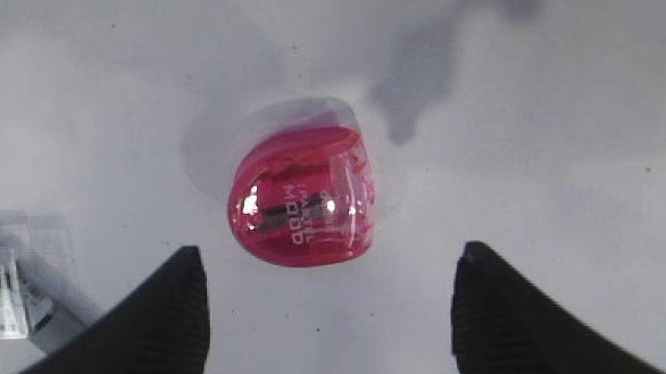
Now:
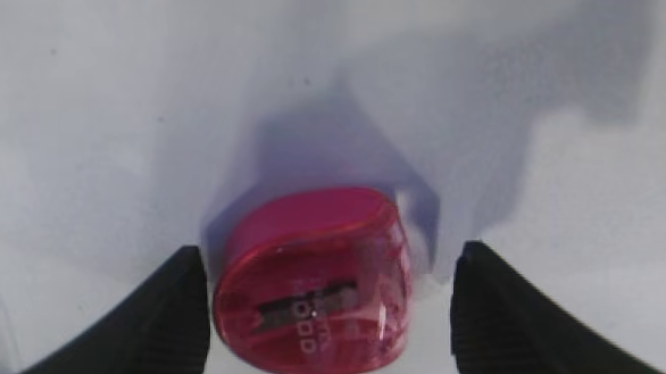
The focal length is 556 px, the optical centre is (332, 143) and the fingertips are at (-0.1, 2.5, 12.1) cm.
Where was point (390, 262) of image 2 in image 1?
[357, 174]
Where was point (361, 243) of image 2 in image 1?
[335, 159]
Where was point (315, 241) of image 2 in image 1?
[300, 157]
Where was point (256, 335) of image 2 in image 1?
[260, 234]
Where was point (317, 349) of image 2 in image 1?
[304, 241]
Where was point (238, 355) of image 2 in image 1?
[247, 249]
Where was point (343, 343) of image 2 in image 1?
[325, 237]
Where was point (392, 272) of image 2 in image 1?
[359, 182]
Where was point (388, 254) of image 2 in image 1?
[355, 168]
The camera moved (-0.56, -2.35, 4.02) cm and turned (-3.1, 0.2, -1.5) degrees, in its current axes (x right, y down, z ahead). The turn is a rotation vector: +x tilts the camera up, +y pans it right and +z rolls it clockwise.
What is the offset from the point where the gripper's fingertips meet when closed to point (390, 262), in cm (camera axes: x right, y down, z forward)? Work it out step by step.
Same point in image 1: (357, 174)
Lens distortion: small
Corrected for the turn = (357, 174) rotated by (3.1, -0.2, 1.5) degrees = (355, 145)
Disparity in y = 145 - 262 = -117 px
Pixels from centre = 145 - 143 = 2 px
Depth = (focal length * move down - pixels from centre * move ahead) / disparity = (556 * (-2.35) - 2 * 4.02) / (-117) = (-1306.6 - 8.04) / (-117) = -1314.64 / (-117) = 11.2 cm
Right of the camera = (x - centre x) * depth / focal length = (390 - 332) * 11.2 / 556 = 1.2 cm
Down from the camera = (y - centre y) * depth / focal length = (262 - 143) * 11.2 / 556 = 2.4 cm
Offset = (right, down, depth) - fingertips = (1.2, 2.4, 11.2) - (-0.1, 2.5, 12.1) = (1.3, -0.1, -0.9) cm
Between the fingers? yes
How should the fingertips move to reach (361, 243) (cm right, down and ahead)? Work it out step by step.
Same point in image 1: (335, 159)
Lens distortion: small
Corrected for the turn = (335, 159) rotated by (3.1, -0.2, 1.5) degrees = (333, 129)
Disparity in y = 129 - 243 = -114 px
Pixels from centre = 129 - 143 = -14 px
Depth = (focal length * move down - pixels from centre * move ahead) / disparity = (556 * (-2.35) - (-14) * 4.02) / (-114) = (-1306.6 - (-56.28)) / (-114) = -1250.32 / (-114) = 11.0 cm
Right of the camera = (x - centre x) * depth / focal length = (361 - 332) * 11.0 / 556 = 0.6 cm
Down from the camera = (y - centre y) * depth / focal length = (243 - 143) * 11.0 / 556 = 2.0 cm
Offset = (right, down, depth) - fingertips = (0.6, 2.0, 11.0) - (-0.1, 2.5, 12.1) = (0.7, -0.5, -1.1) cm
Between the fingers? yes
